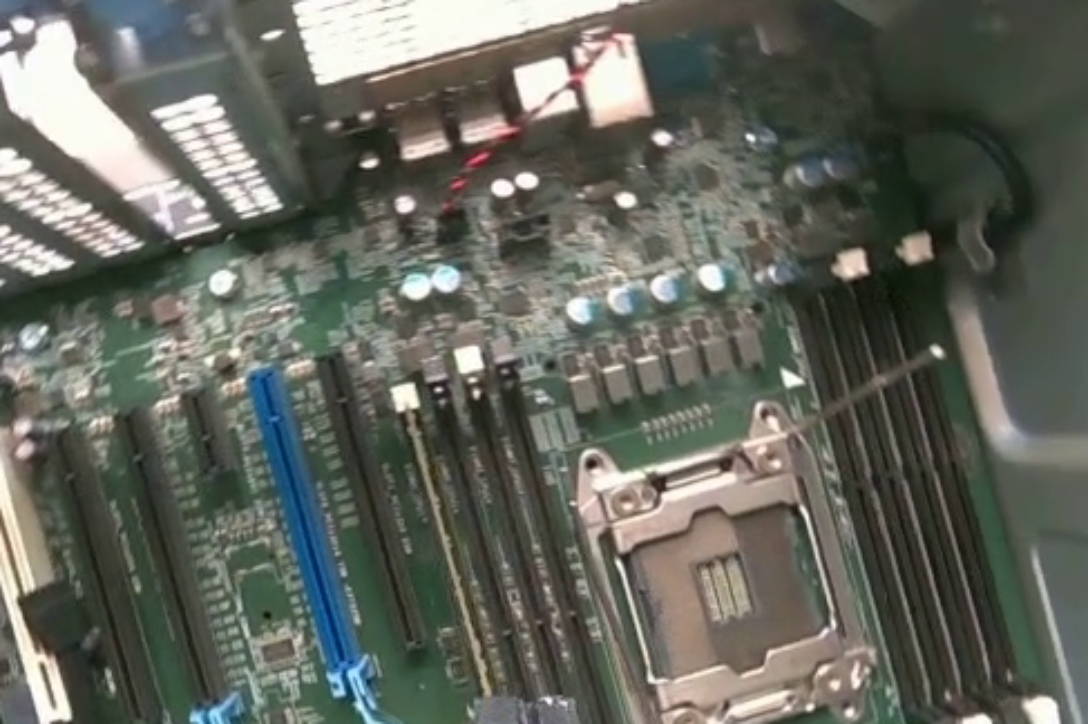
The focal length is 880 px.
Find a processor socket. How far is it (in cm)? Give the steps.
Position in the image: (713, 548)
Endpoints: (686, 459), (762, 723)
Span in pixels = √((762 - 686)² + (723 - 459)²) = 275 px
Physical span ≈ 8.3 cm
Depth = focal length × physical span / span in pixels = 880 × 8.3 / 275 = 26.6 cm
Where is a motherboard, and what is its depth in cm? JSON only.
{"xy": [416, 450], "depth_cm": 26.1}
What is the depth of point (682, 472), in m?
0.27
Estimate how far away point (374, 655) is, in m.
0.27
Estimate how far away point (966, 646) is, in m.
0.27
